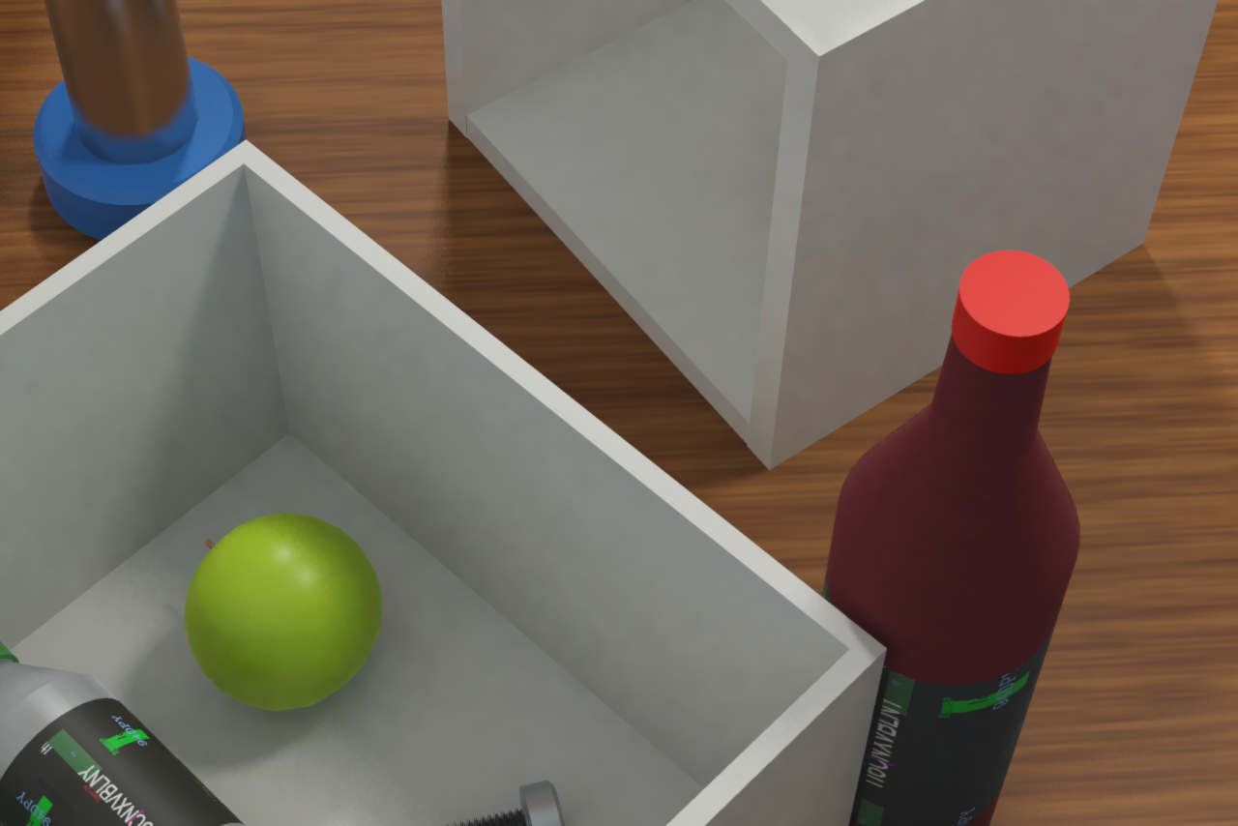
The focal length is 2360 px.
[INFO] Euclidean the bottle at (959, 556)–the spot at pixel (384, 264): 9.2 in
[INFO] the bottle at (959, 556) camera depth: 27.6 in
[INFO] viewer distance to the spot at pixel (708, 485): 38.1 in
